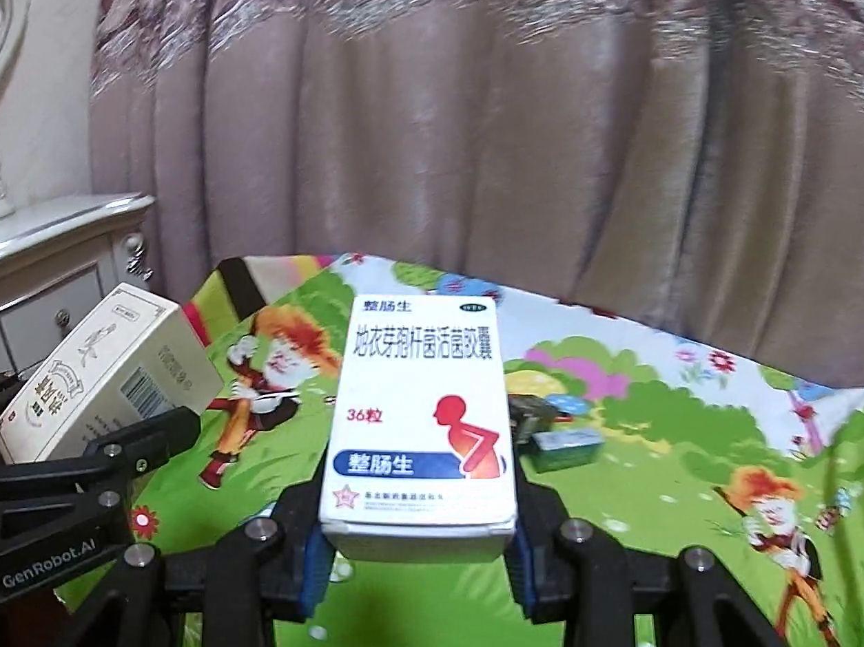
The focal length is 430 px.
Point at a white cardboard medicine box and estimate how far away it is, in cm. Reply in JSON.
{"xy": [420, 463], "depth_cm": 8.7}
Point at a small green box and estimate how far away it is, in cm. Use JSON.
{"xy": [570, 448], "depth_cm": 37.4}
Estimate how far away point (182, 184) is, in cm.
63.9
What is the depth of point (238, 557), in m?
0.068
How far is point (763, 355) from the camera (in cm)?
48.4
